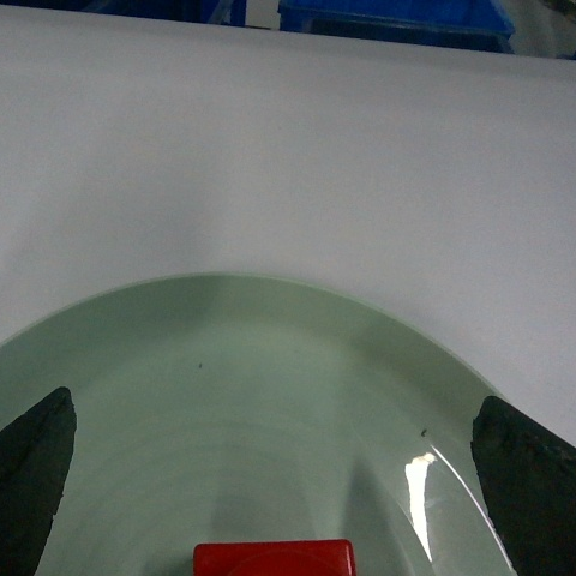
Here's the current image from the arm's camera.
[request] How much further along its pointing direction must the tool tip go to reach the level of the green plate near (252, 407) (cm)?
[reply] Roughly 3.0 centimetres.
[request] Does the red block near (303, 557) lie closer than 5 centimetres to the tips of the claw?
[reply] Yes.
